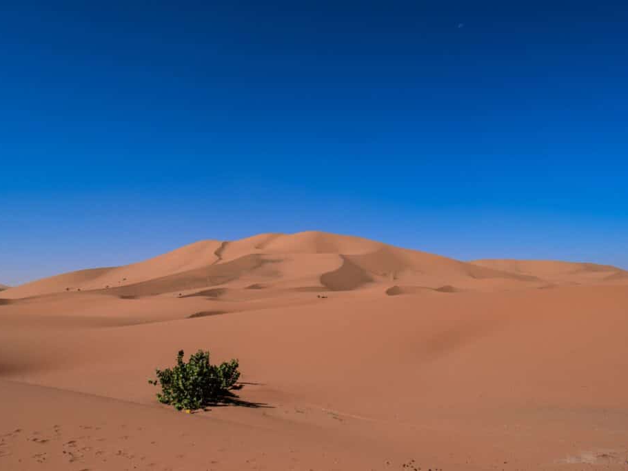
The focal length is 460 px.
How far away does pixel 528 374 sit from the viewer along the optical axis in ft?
35.2

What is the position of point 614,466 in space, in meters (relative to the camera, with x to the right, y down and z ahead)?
(3.95, 3.04, 6.00)

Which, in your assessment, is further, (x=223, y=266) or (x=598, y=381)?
(x=223, y=266)

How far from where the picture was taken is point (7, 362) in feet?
45.7

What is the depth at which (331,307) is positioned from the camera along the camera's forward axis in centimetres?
1899

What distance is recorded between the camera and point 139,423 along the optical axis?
19.9ft

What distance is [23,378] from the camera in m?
12.5

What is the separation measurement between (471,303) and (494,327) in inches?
104

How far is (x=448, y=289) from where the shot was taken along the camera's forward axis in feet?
124

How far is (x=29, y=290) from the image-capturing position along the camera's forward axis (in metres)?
61.1

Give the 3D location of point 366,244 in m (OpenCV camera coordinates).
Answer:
(7.73, 1.37, 67.58)

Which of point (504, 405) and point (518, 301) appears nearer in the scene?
point (504, 405)

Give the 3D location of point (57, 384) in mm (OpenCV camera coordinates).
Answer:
(-6472, 3765, 11594)

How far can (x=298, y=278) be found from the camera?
45756 millimetres

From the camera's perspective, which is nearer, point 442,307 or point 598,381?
point 598,381

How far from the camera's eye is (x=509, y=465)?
6.00 meters

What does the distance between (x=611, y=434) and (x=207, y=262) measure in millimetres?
53319

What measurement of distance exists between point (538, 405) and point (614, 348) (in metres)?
3.59

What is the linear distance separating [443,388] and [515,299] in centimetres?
646

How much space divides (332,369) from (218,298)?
23.2 m

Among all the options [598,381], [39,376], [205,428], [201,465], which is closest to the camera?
[201,465]

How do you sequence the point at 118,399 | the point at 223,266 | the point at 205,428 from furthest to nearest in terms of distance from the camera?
the point at 223,266 → the point at 118,399 → the point at 205,428

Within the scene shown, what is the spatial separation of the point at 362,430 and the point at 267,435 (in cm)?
206
